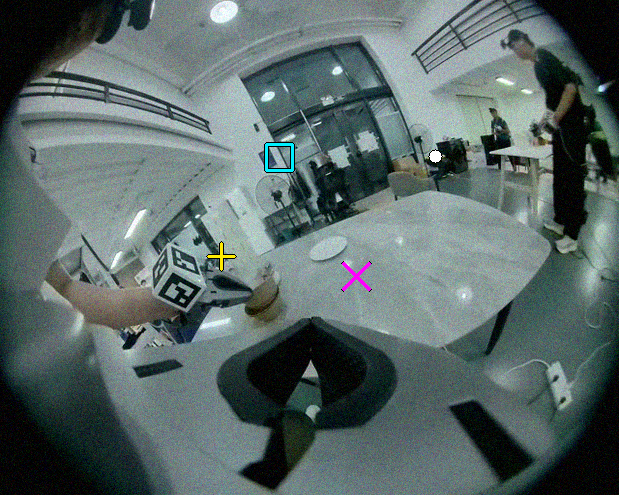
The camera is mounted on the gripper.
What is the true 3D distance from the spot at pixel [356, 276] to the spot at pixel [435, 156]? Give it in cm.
about 466 centimetres

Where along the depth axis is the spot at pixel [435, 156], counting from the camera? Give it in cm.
about 275 centimetres

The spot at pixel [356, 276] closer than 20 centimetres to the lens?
nope

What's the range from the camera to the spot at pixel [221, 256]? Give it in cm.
about 411 centimetres

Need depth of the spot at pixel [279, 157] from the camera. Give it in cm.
about 305 centimetres

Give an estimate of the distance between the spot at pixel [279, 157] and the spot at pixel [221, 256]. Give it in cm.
about 330 centimetres

